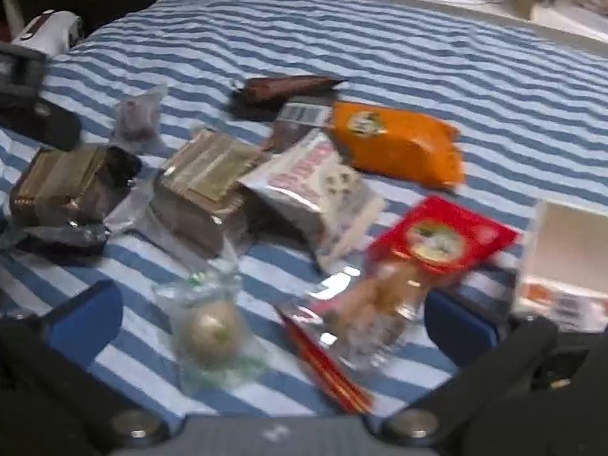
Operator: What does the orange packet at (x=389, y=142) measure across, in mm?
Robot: Approx. 44 millimetres.
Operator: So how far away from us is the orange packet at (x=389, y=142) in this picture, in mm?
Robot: Approx. 279 millimetres.
